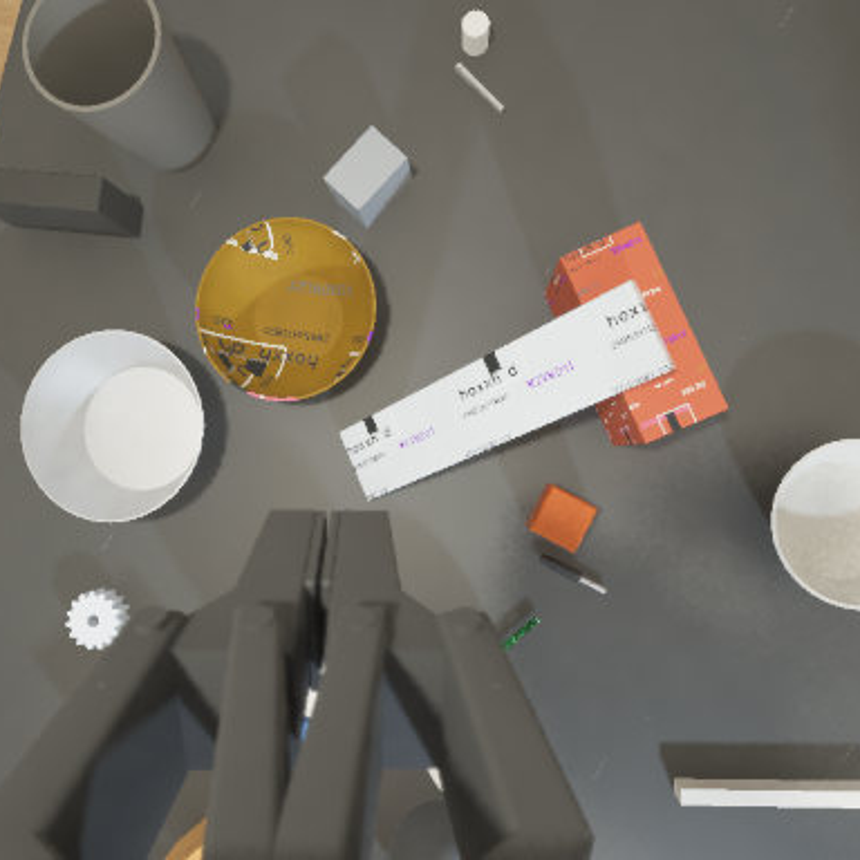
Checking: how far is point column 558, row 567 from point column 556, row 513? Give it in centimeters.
4.2 cm
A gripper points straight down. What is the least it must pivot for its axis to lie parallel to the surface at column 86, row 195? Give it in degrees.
89 degrees
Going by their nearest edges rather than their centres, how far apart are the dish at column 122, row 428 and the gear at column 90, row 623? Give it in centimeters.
5.8 cm
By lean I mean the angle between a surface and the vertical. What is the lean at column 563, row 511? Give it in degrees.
90 degrees
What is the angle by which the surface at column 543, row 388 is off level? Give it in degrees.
28 degrees
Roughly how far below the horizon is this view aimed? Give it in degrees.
86 degrees
